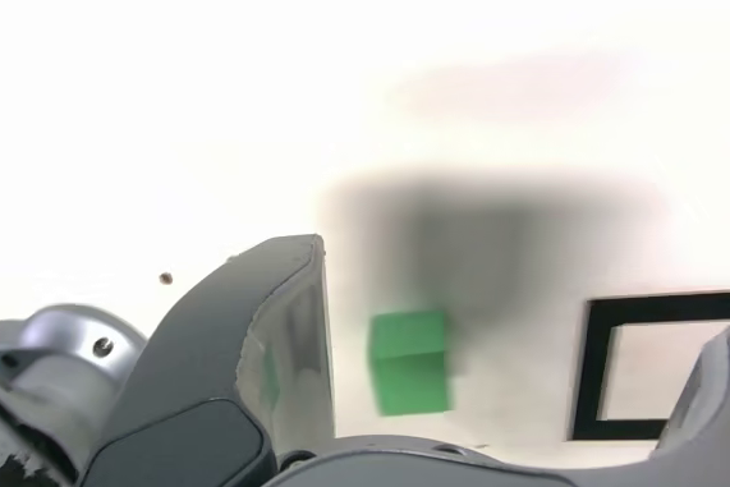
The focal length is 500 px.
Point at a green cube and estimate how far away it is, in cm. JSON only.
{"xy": [407, 341], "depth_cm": 25.6}
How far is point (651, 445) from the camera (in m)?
0.303
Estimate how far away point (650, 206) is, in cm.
23.2
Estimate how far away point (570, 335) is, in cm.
27.3
